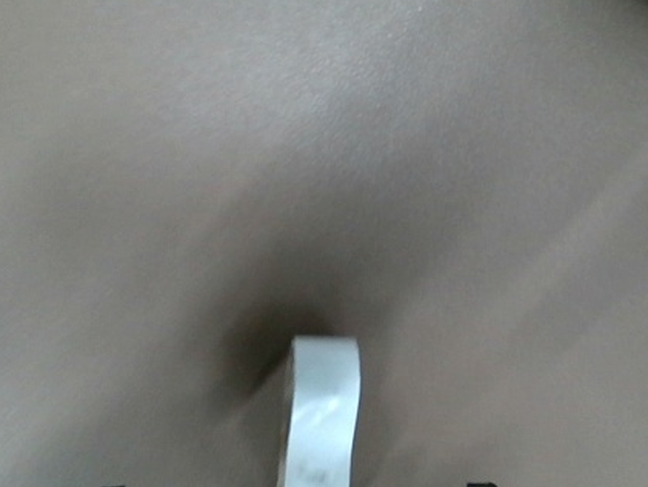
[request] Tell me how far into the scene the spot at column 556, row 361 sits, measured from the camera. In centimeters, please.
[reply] 19.3
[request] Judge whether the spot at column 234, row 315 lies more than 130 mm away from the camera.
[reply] yes
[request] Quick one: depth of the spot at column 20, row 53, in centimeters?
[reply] 16.7
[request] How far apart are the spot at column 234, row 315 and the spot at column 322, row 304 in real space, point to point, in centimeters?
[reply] 2.7
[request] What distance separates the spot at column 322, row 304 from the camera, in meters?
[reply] 0.184
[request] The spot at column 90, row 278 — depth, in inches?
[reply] 7.0
